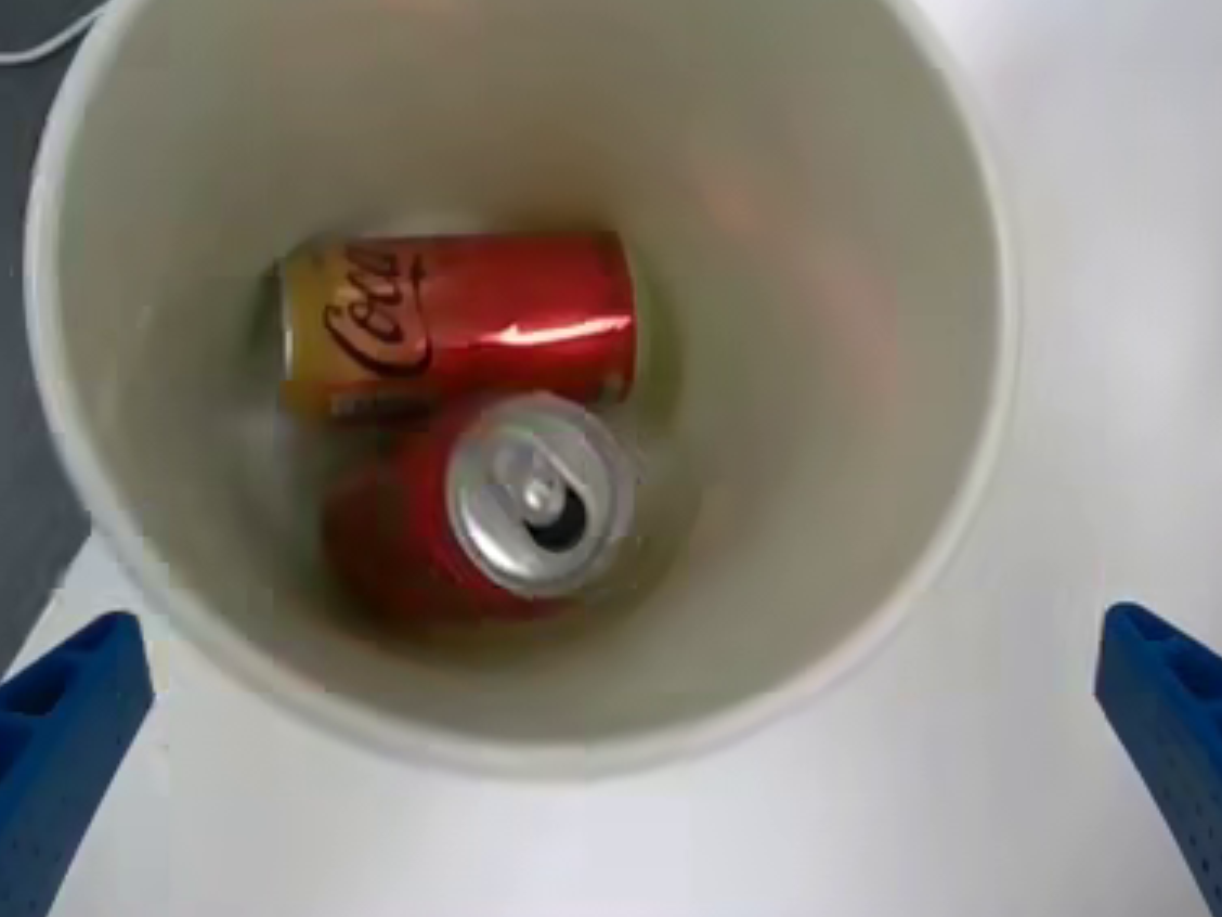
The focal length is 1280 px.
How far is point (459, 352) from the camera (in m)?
0.433
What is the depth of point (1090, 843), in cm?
49.8
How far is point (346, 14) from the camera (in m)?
0.334
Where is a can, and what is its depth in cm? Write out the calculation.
Position in the image: (352, 330)
Opposite edges: (284, 331), (638, 319)
Apparent size = √((638 - 284)² + (331 - 319)²) = 354 px
Real size ≈ 12.0 cm
Distance from the camera = focal length × real size / apparent size = 1280 × 12.0 / 354 = 43.4 cm
